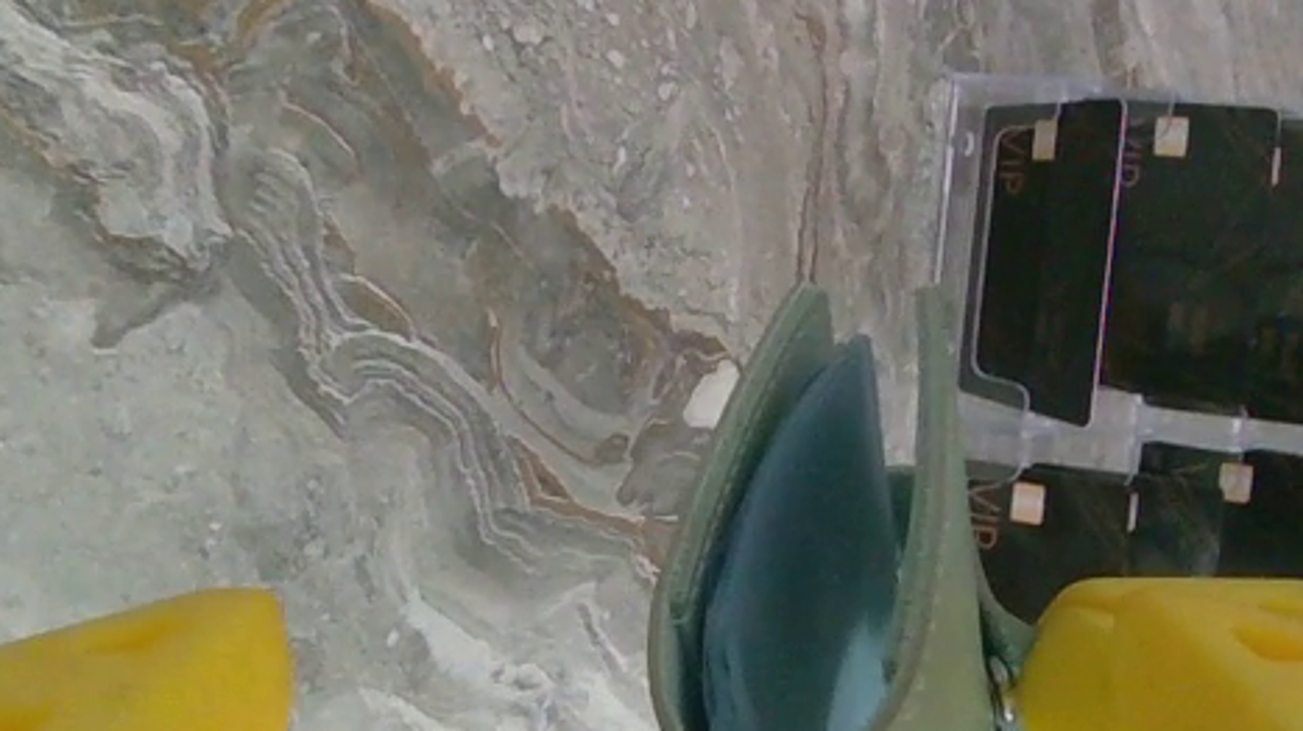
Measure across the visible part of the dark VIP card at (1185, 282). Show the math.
Actual span ≈ 8.7 cm
Opposite edges: (1172, 407), (1204, 104)
Span in the image = √((1204 − 1172)² + (407 − 104)²) = 305 px
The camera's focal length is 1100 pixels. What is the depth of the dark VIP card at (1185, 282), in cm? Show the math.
Depth = focal length × actual span ÷ span in the image = 1100 × 8.7 ÷ 305 = 31.4 cm
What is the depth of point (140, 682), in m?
0.072
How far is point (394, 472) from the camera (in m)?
0.183
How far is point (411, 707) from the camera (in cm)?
19.0
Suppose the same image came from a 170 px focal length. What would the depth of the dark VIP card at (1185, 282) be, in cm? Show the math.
Depth = focal length × actual span ÷ span in the image = 170 × 8.7 ÷ 305 = 4.8 cm
